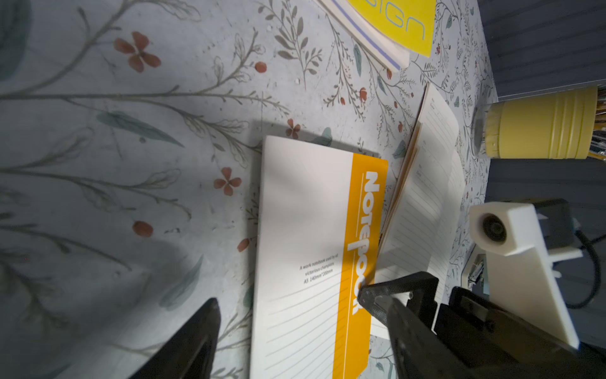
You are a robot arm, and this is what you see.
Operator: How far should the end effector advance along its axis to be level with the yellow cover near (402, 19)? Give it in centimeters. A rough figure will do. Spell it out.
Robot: fourteen centimetres
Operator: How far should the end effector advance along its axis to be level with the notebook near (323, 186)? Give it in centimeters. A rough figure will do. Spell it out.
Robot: eight centimetres
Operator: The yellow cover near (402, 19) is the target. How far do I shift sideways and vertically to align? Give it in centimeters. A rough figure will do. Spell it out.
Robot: right by eight centimetres / up by twelve centimetres
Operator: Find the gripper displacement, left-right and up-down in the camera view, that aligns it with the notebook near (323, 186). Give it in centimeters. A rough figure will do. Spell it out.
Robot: right by one centimetre / up by two centimetres
